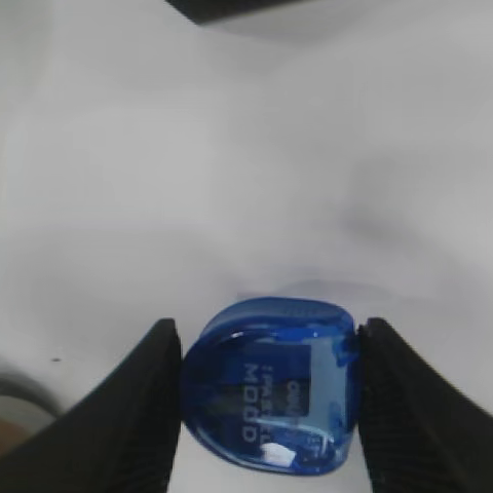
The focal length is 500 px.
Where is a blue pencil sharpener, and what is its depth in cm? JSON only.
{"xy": [271, 382], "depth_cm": 10.1}
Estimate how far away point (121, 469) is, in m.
0.07
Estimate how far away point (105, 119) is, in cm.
14.7
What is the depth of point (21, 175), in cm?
15.5
